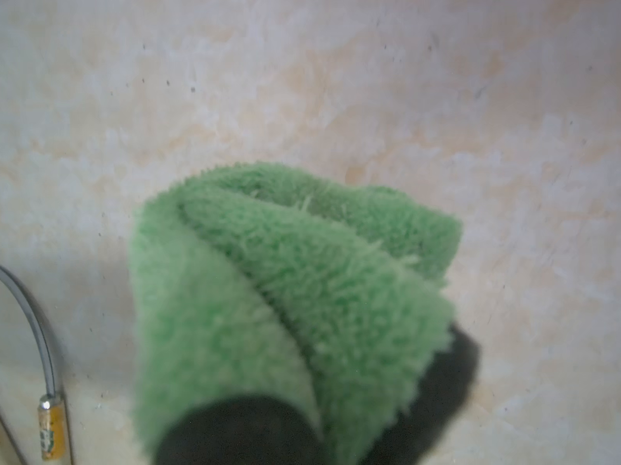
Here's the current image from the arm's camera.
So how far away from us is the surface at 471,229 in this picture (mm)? About 200 mm from the camera.
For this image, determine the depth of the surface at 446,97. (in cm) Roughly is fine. Somewhere near 19 cm.
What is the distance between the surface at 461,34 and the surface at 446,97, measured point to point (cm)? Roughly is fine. 4 cm or so.
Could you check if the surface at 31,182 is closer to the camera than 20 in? Yes.
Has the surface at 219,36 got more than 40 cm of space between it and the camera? No.
